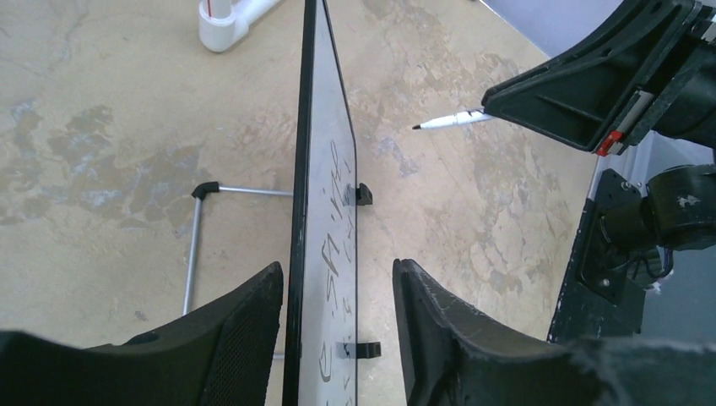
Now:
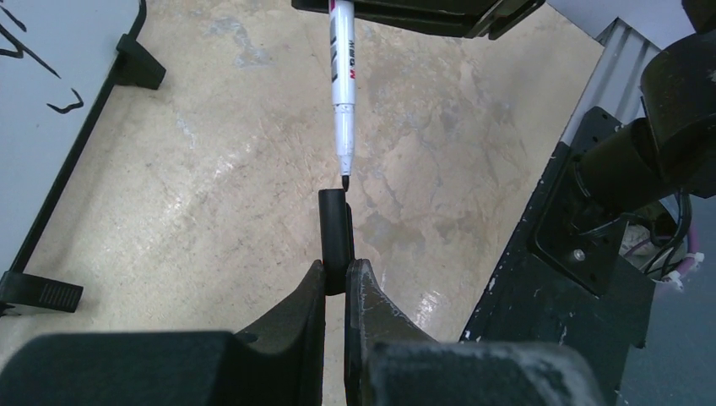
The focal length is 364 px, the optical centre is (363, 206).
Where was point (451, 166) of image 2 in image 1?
[528, 229]
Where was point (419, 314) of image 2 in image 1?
[525, 329]
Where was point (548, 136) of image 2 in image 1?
[580, 195]
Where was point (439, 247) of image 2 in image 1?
[529, 286]
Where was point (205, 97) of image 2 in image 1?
[390, 205]
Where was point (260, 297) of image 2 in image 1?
hidden
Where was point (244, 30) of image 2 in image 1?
[397, 146]
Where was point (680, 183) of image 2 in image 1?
[668, 245]
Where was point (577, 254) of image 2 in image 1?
[605, 281]
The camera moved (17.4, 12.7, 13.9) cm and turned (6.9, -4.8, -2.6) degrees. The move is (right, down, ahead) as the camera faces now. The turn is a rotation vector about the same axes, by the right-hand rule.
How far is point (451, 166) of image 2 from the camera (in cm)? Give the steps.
Same point in image 1: (528, 229)
Lens distortion: small
Without the rotation = (528, 229) rotated by (-6.9, 4.8, 2.6) degrees = (567, 284)
Disparity in y = 284 - 166 = 118 px
Pixels from centre = 284 - 206 = 78 px
Depth = (focal length * move down - pixels from centre * move ahead) / disparity = (364 * 12.7 - 78 * 13.9) / 118 = (4622.8 - 1084.2) / 118 = 3538.6 / 118 = 30.0 cm
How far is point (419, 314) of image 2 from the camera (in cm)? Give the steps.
Same point in image 1: (525, 329)
Lens distortion: small
Without the rotation = (525, 329) rotated by (-6.9, 4.8, 2.6) degrees = (565, 396)
Disparity in x = 565 - 419 = 146 px
Pixels from centre = 565 - 363 = 202 px
Depth = (focal length * move right - pixels from centre * move ahead) / disparity = (364 * 17.4 - 202 * 13.9) / 146 = (6333.6 - 2807.8) / 146 = 3525.8 / 146 = 24.1 cm
